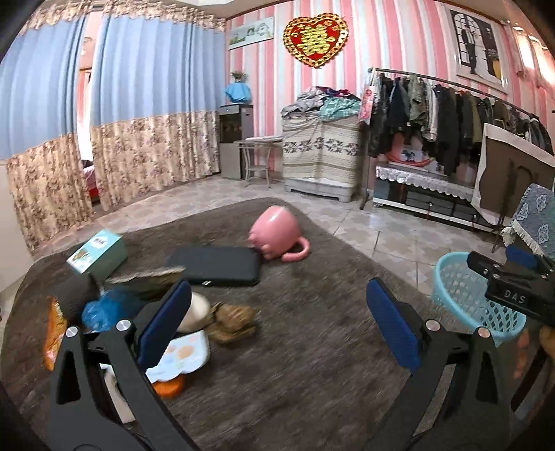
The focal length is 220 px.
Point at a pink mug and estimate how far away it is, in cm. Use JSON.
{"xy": [274, 232], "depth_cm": 34.3}
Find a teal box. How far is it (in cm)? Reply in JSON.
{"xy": [99, 257], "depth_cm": 26.3}
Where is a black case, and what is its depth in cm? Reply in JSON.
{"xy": [220, 266], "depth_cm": 31.9}
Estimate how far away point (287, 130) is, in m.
2.051
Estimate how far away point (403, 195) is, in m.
1.777
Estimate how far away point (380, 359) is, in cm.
18.2
